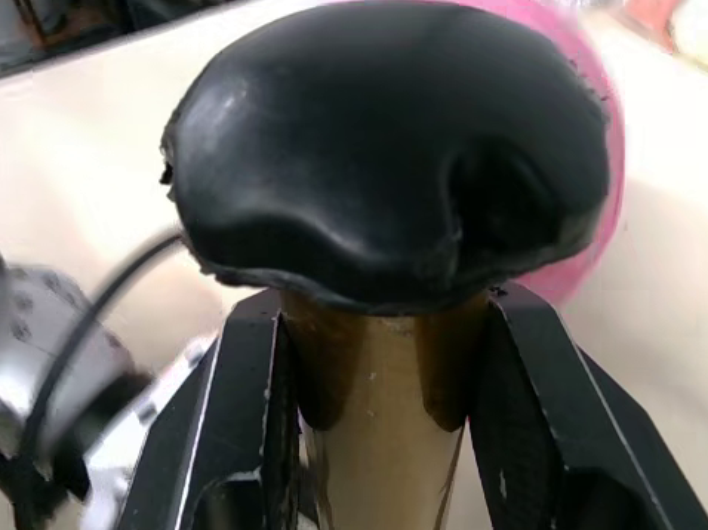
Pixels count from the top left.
Operator: Measured from the camera, is the point at (42, 271) farther than the handle seen at (384, 148)?
Robot: Yep.
Operator: Depth to the point at (357, 3), please. Report lengths in centimetres. Round it.
Robot: 7 centimetres.
Operator: In three-dimensional space, how far apart are the point at (643, 430) and the handle seen at (384, 148) in centimetres? Round it.
Robot: 4 centimetres.
Operator: what is distance between the point at (436, 421) and the point at (357, 3)
Report lengths in centimetres. Round it.
Robot: 5 centimetres.
Operator: dist the point at (177, 123) to the point at (42, 271) in centimetres? Round it.
Robot: 19 centimetres.
Operator: Depth of the point at (459, 313) from the viewer in centimetres? Round it.
Robot: 7 centimetres.
